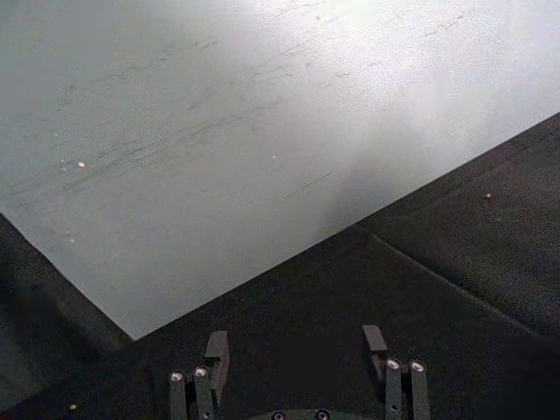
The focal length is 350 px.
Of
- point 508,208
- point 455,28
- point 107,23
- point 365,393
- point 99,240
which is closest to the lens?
point 365,393

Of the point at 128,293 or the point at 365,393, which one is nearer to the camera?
the point at 365,393

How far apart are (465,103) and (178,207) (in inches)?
27.46

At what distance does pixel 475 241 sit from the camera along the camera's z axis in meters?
0.342

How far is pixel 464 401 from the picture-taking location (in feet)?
0.739

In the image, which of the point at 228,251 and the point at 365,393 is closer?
the point at 365,393

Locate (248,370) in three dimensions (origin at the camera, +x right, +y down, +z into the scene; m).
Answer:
(-0.030, 0.147, 0.305)

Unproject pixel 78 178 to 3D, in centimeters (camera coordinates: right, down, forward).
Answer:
(-35.2, -4.6, 59.3)

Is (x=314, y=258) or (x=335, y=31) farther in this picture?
(x=335, y=31)

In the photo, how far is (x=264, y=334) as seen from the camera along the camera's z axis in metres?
0.336

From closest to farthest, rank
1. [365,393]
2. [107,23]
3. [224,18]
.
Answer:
1. [365,393]
2. [107,23]
3. [224,18]

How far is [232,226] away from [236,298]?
1.059ft

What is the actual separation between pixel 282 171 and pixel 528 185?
1.410 ft

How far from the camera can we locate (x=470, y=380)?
23.6 centimetres

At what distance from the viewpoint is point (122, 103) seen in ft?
1.907

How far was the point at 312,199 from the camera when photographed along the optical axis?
0.755 m

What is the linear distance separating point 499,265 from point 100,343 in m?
0.598

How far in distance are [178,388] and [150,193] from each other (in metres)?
0.536

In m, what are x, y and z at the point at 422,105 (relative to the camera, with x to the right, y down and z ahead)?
(0.318, -0.224, 0.774)

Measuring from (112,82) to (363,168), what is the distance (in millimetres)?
523

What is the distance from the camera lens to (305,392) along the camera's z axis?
0.268 metres

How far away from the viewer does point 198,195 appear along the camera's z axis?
0.670 m

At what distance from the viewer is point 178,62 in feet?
1.938
